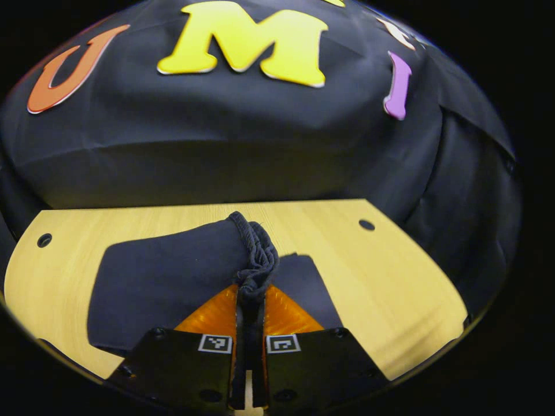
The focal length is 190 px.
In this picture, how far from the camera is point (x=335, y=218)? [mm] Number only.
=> 459
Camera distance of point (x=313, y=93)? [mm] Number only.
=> 321
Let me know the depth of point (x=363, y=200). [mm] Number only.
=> 603
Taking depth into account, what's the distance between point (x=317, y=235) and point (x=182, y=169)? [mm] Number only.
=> 329
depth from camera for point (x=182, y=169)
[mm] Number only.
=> 346
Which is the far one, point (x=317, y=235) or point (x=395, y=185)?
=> point (x=395, y=185)
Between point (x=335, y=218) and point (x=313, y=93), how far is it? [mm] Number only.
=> 342
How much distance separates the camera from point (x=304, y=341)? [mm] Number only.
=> 65
